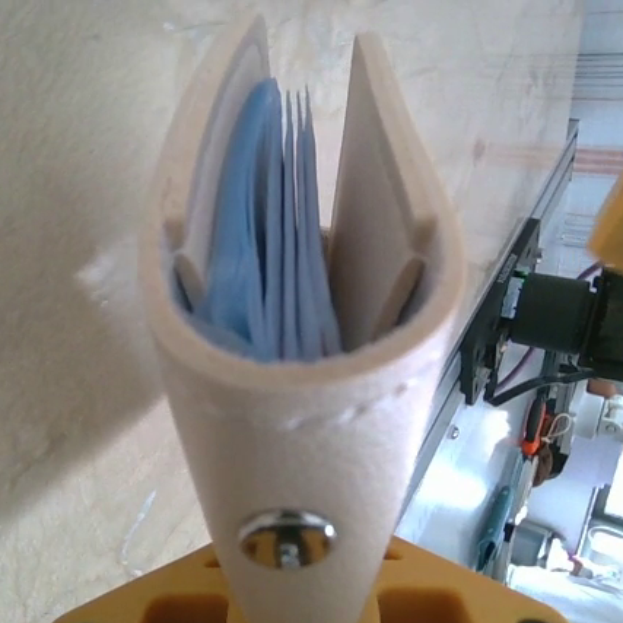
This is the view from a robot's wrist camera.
What's the left/right, up/down, in/out move that gets the jaws onto the beige card holder near column 318, row 438, in cm? Roughly is fine. -> Right 0 centimetres, up 5 centimetres, back 4 centimetres
